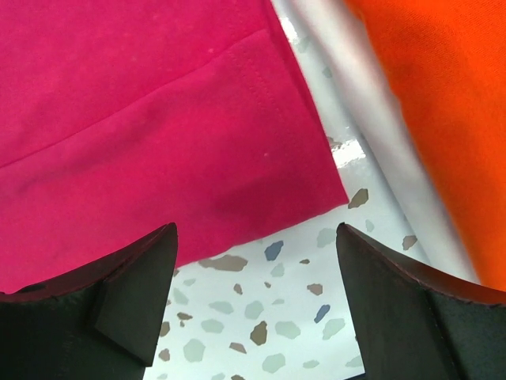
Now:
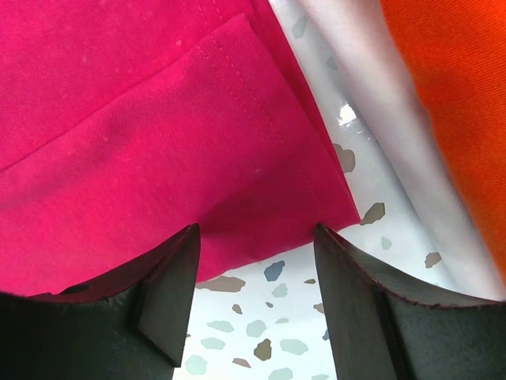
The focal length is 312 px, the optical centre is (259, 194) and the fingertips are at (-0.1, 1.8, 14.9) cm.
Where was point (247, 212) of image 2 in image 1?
[255, 192]
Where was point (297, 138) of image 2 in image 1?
[299, 129]
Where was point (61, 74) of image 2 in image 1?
[113, 69]
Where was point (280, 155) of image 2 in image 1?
[284, 143]
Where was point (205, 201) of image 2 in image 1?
[219, 181]
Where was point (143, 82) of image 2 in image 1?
[180, 78]
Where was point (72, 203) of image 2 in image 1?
[104, 178]
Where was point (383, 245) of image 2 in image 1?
[367, 227]
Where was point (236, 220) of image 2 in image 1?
[244, 199]
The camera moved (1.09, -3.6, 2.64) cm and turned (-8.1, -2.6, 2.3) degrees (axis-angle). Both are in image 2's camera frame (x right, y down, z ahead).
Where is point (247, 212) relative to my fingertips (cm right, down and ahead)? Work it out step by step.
In image 1: (255, 192)
Lens distortion: small
With the camera's turn undone = (255, 192) rotated by (8.1, 2.6, -2.3) degrees = (268, 147)
Shift in y = 147 - 212 = -65 px
Pixels from centre = 147 - 194 = -47 px
Depth = (focal length * move down - pixels from centre * move ahead) / shift = (312 * (-3.6) - (-47) * 2.64) / (-65) = (-1123.2 - (-124.08)) / (-65) = -999.12 / (-65) = 15.4 cm
Right of the camera = (x - centre x) * depth / focal length = (247 - 259) * 15.4 / 312 = -0.6 cm
Down from the camera = (y - centre y) * depth / focal length = (212 - 194) * 15.4 / 312 = 0.9 cm
Offset = (right, down, depth) - fingertips = (-0.6, 0.9, 15.4) - (-0.1, 1.8, 14.9) = (-0.5, -0.9, 0.5) cm
Between the fingers? maybe
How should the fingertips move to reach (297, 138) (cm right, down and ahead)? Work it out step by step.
In image 1: (299, 129)
Lens distortion: small
With the camera's turn undone = (299, 129) rotated by (8.1, 2.6, -2.3) degrees = (312, 79)
Shift in y = 79 - 138 = -59 px
Pixels from centre = 79 - 194 = -115 px
Depth = (focal length * move down - pixels from centre * move ahead) / shift = (312 * (-3.6) - (-115) * 2.64) / (-59) = (-1123.2 - (-303.6)) / (-59) = -819.6 / (-59) = 13.9 cm
Right of the camera = (x - centre x) * depth / focal length = (297 - 259) * 13.9 / 312 = 1.7 cm
Down from the camera = (y - centre y) * depth / focal length = (138 - 194) * 13.9 / 312 = -2.5 cm
Offset = (right, down, depth) - fingertips = (1.7, -2.5, 13.9) - (-0.1, 1.8, 14.9) = (1.8, -4.3, -1.0) cm
Between the fingers? no
